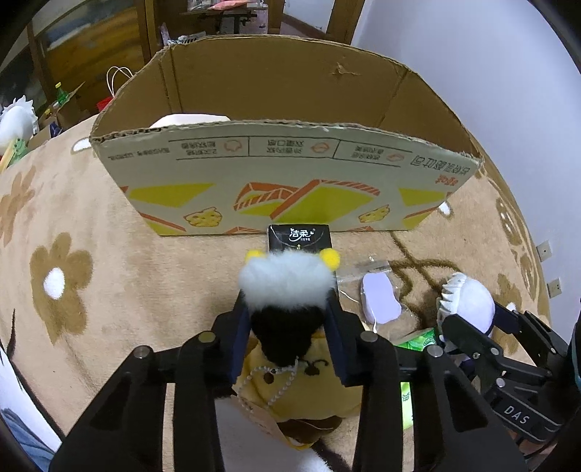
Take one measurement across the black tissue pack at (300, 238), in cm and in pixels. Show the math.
Physical span ≈ 4.6 cm
Edge pixels: (268, 238), (330, 239)
Span in pixels = sqrt((330 - 268)^2 + (239 - 238)^2) = 62 px
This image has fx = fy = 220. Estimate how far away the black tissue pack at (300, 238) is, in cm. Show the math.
Depth = focal length * physical span / span in pixels = 220 * 4.6 / 62 = 16.3 cm
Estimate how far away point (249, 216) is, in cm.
15.2
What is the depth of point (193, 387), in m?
0.052
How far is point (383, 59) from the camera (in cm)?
15.6
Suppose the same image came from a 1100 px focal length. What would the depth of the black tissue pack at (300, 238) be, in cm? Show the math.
Depth = focal length * physical span / span in pixels = 1100 * 4.6 / 62 = 81.6 cm
